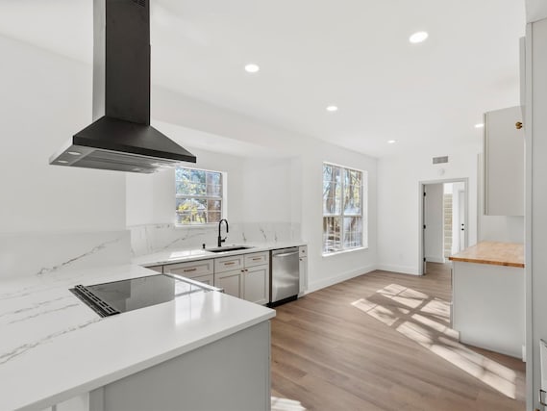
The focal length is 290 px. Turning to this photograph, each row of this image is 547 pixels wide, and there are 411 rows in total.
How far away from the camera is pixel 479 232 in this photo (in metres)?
5.16

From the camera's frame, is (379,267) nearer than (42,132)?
No

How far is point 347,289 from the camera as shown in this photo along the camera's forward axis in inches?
202

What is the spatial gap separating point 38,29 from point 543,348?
3.59 meters

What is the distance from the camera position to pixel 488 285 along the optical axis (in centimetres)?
287

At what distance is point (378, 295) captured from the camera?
15.5 ft

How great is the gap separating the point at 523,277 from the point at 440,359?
1.08 metres

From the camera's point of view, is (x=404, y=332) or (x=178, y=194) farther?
(x=178, y=194)

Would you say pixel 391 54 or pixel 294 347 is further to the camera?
pixel 294 347

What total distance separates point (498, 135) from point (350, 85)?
1549mm

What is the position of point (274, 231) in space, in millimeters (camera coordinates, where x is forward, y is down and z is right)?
(5002, 443, 24)

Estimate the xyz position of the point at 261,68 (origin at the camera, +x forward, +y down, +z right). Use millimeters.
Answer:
(2615, -1211, -107)

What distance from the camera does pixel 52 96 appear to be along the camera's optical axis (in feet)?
7.99

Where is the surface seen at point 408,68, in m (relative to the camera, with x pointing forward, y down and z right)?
(2.56, -1.21, 1.19)

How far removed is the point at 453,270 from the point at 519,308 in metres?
0.62

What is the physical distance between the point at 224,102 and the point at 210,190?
1673 millimetres

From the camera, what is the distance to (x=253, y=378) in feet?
4.41

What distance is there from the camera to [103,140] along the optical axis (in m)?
1.44

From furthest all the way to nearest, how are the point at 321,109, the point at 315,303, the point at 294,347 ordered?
1. the point at 315,303
2. the point at 321,109
3. the point at 294,347

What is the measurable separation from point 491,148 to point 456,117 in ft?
4.03

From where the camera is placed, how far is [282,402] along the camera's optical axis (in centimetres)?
213

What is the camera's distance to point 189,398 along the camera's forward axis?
1128mm

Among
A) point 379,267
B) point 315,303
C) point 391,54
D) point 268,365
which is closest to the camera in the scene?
point 268,365
